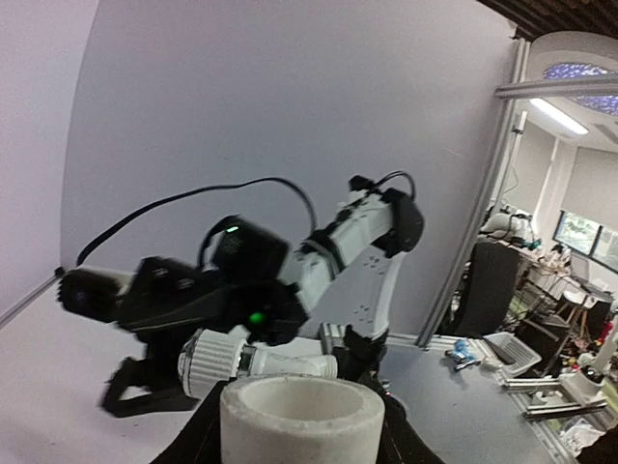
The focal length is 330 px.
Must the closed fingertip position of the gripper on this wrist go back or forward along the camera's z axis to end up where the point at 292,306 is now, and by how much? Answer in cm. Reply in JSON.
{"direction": "forward", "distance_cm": 25.2}

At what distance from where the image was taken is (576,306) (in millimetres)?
3026

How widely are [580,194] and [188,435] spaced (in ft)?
20.063

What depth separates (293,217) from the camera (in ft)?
2.491

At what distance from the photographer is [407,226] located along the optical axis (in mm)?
464

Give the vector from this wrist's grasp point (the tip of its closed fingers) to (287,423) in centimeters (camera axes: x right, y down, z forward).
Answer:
(-0.3, -1.0, -3.3)

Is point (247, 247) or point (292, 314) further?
point (292, 314)

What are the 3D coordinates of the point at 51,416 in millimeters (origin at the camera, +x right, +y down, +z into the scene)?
(-396, 301, 356)

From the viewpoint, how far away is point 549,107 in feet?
11.148

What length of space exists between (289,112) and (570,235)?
18.709ft

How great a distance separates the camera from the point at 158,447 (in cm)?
39.3

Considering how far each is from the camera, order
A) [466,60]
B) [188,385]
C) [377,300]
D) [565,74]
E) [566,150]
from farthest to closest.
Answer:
[566,150], [565,74], [466,60], [377,300], [188,385]

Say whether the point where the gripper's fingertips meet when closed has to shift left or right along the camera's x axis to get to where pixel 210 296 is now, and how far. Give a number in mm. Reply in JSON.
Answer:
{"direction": "left", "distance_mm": 59}

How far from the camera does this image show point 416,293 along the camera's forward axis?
2.751ft

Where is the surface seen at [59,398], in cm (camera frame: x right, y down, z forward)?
(-40.3, 28.8, 39.3)

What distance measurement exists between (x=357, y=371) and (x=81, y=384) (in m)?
0.543

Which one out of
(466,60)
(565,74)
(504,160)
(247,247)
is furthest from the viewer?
(565,74)

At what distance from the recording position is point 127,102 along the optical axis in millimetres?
658

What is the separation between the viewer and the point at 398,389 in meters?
0.665

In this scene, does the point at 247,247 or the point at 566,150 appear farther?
the point at 566,150

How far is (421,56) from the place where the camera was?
2.175ft

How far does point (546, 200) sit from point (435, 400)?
529.7 centimetres

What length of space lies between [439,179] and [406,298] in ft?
1.071

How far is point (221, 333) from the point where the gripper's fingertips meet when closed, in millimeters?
143

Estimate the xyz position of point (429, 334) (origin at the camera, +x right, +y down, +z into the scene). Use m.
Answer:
(0.367, 0.311, 0.857)

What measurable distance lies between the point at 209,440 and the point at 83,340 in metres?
0.667

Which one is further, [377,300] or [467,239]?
[467,239]
